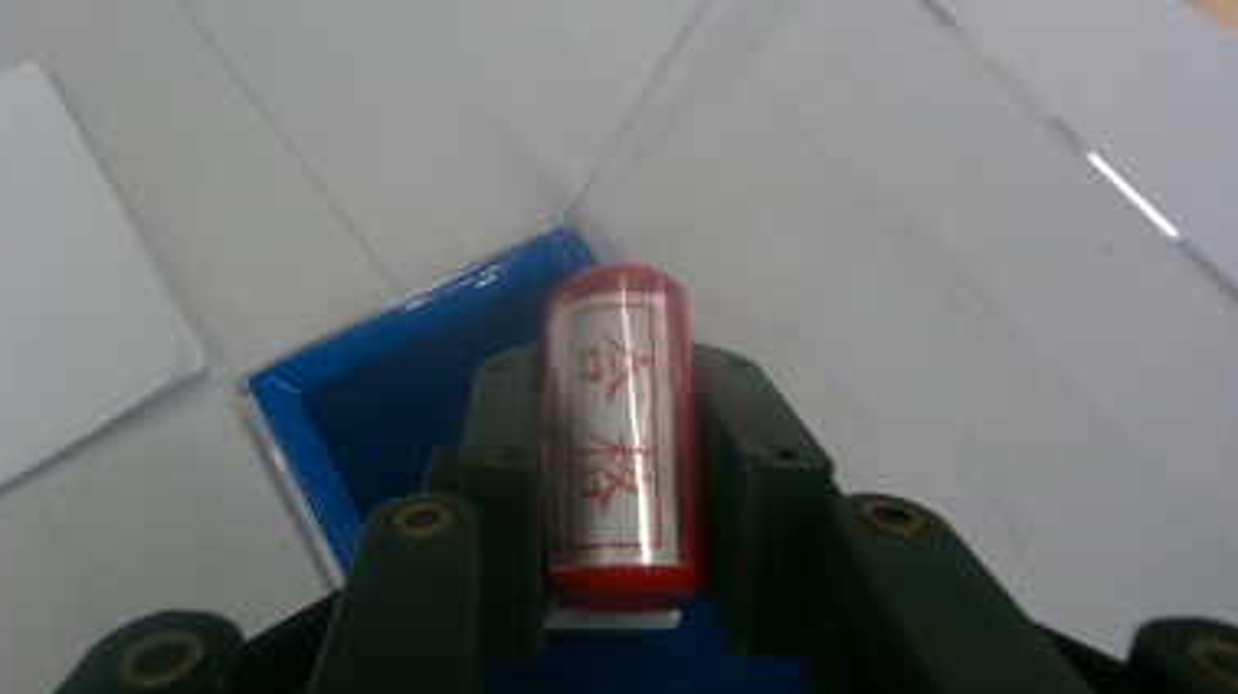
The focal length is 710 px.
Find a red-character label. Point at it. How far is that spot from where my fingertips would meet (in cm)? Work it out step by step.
Where the fingertips would meet: pixel (605, 407), depth ≈ 11.2 cm
Red-character label: pixel (620, 430), depth ≈ 8.9 cm
Ahead = object depth − fingertip depth = 8.9 − 11.2 = -2.3 cm
Right of the fingertips ≈ 0.0 cm
Down from the fingertips ≈ 0.2 cm
Total distance = √(ahead² + right² + down²) = √((-2.3)² + 0.0² + 0.2²) = 2.3 cm
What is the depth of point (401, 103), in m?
0.20
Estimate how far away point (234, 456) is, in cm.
16.0
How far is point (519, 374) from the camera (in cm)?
9.7
